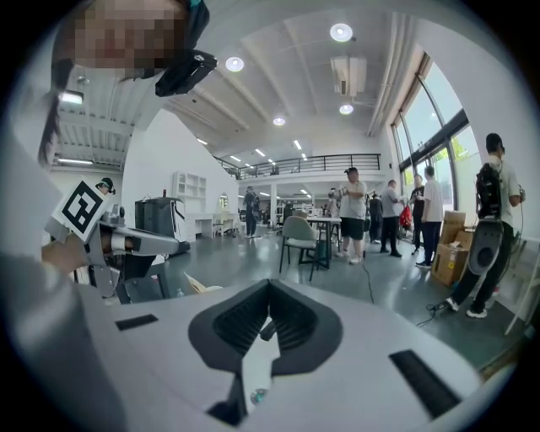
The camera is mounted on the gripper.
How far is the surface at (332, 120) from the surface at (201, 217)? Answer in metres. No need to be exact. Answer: 7.6 metres.
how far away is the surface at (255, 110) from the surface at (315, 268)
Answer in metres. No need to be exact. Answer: 8.0 metres.
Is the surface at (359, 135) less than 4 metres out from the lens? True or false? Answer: False.
